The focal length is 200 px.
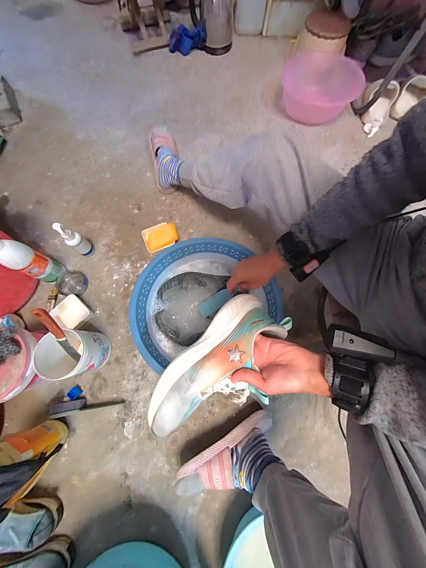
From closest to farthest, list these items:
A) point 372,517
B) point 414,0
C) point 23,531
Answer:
point 372,517 → point 23,531 → point 414,0

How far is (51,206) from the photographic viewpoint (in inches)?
27.94

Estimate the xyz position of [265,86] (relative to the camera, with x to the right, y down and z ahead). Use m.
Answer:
(0.237, -0.890, 0.882)

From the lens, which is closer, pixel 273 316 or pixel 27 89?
pixel 273 316

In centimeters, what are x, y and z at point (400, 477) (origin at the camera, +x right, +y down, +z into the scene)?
(18.4, 19.0, 19.2)

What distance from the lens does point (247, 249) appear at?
51.4cm

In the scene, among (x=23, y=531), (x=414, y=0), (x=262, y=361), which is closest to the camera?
(x=262, y=361)

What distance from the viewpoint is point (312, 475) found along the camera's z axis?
1.588 feet

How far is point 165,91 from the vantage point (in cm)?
90.9

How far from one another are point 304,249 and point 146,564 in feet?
2.107

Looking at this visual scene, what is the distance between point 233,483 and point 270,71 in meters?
1.498

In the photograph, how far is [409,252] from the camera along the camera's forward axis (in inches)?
11.66

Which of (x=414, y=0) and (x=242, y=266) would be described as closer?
(x=242, y=266)

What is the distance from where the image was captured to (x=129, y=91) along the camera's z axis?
3.167 ft

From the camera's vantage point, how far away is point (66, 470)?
0.481 metres

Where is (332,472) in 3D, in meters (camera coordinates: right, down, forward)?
(0.292, 0.464, 0.482)

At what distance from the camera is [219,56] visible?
930 millimetres

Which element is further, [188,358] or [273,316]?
[273,316]

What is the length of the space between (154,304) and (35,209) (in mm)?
608

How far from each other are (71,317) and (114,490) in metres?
0.449

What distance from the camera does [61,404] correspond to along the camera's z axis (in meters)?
0.502

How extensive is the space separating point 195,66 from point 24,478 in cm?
151.2

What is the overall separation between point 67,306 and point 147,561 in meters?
0.589
